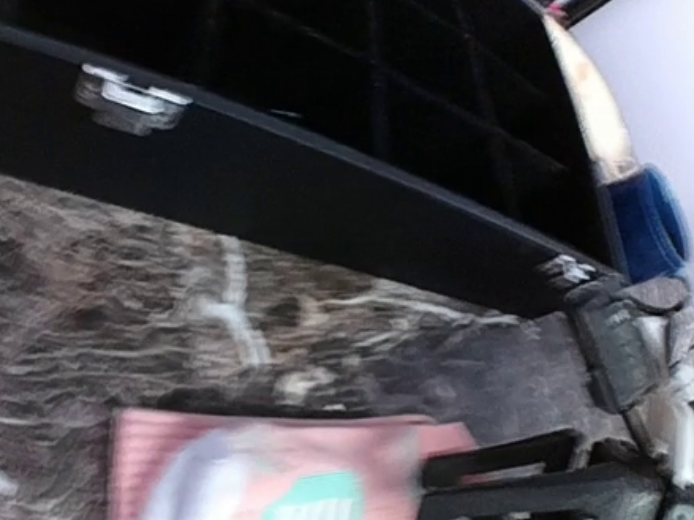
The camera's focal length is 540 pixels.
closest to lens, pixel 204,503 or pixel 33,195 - pixel 204,503
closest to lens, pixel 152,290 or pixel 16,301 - pixel 16,301
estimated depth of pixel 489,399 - 12 in
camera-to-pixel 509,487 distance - 7 in
